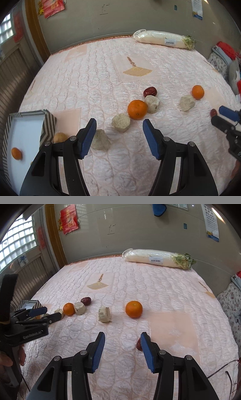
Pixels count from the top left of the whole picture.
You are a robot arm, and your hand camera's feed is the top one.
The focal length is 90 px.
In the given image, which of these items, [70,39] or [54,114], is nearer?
[54,114]

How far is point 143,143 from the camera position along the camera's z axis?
12.7cm

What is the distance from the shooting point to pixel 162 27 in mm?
510

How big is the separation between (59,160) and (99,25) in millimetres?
701

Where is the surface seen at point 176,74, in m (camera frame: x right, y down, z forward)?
(0.160, -0.068, 0.220)

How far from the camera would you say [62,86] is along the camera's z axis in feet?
0.722

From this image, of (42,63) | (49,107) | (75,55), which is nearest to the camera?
(49,107)

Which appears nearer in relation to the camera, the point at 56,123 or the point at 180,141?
the point at 180,141

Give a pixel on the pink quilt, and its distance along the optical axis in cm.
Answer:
[105, 68], 25.2 cm

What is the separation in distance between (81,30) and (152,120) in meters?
0.674

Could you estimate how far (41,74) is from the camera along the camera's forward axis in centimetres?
29.4

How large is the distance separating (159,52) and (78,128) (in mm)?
356

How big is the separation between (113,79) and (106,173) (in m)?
0.193

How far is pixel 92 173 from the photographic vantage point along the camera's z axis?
101 mm

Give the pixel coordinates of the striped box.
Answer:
(25,133)

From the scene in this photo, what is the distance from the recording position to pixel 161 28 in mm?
519

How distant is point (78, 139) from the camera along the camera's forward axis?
0.074 meters

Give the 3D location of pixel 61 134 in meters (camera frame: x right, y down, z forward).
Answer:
(-0.094, 0.058, 0.122)

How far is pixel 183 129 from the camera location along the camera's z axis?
0.426 ft
